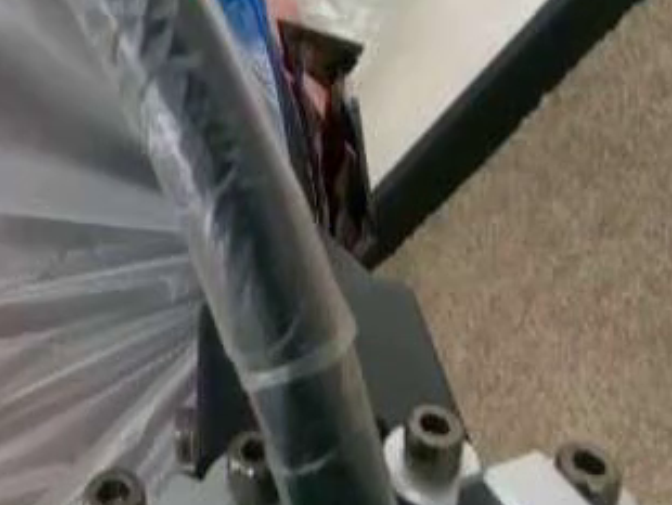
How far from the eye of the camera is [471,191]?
56.3cm

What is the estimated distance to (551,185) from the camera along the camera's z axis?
0.521m

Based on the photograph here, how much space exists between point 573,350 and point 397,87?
0.571ft

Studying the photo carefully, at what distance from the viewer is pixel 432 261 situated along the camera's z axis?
570 millimetres

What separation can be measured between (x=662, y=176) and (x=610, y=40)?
0.088 m

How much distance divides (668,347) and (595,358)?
42 mm

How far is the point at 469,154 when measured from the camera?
0.557 m

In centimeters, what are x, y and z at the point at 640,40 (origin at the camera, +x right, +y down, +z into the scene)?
(19.9, -10.6, 50.5)

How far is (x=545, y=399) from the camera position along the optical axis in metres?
0.481

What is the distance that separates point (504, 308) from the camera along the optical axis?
51.8 cm

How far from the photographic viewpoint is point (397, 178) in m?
0.561

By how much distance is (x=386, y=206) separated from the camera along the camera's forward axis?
571 millimetres

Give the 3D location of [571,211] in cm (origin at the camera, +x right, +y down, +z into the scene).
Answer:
(15.5, -2.1, 50.5)

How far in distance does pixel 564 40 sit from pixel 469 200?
0.352ft

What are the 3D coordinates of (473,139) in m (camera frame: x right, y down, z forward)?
(0.100, -0.063, 0.551)

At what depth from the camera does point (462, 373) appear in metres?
0.526
